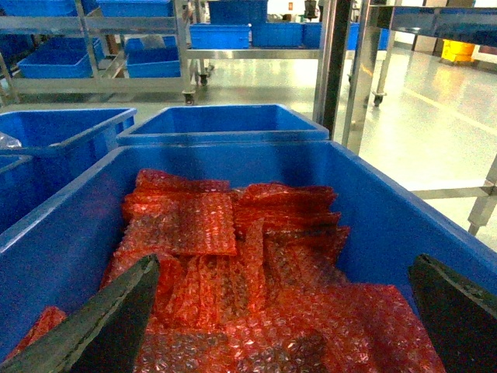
Question: What lateral offset do the fingertips have to make up to be aligned with the blue bin at pixel x=435, y=225, in mm? If it isn't there, say "unknown".
Answer: right 133 mm

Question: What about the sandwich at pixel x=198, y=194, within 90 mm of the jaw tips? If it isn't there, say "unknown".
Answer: unknown

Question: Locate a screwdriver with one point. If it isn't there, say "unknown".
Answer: unknown

